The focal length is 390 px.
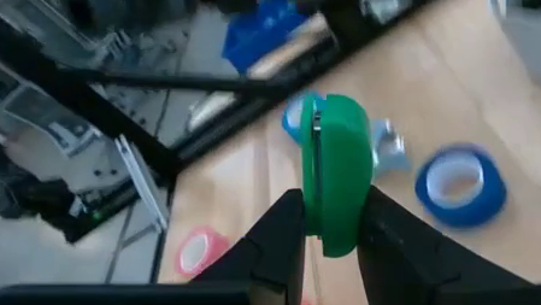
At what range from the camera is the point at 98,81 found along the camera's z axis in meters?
0.538

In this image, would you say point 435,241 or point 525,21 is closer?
point 435,241

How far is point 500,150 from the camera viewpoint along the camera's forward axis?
302 millimetres

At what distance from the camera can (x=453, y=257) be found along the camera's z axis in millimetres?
65

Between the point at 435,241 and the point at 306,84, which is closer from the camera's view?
the point at 435,241

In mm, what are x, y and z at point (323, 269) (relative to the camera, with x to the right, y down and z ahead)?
(47, 103, 348)

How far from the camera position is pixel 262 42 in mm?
2243

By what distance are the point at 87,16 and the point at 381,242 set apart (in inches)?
8.14

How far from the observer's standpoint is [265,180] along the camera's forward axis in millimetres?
485

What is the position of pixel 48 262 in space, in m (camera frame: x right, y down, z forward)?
(-1.718, 0.849, 3.139)

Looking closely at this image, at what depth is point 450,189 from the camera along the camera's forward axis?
291 mm

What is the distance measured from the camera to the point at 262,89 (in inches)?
22.02

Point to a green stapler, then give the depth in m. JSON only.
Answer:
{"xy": [334, 169], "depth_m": 0.091}

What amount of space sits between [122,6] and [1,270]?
4.186 m

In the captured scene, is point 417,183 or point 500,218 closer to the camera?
point 500,218

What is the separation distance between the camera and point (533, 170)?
27.5 centimetres

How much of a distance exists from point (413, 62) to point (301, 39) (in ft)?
0.790

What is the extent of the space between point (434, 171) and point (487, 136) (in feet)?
0.202
